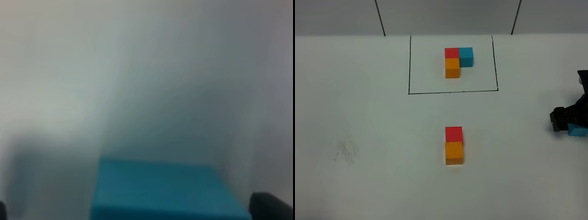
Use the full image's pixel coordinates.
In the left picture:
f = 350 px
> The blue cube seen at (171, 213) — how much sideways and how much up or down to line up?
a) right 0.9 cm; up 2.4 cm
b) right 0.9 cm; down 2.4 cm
a
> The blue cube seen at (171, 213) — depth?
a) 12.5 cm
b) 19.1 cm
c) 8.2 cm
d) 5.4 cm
c
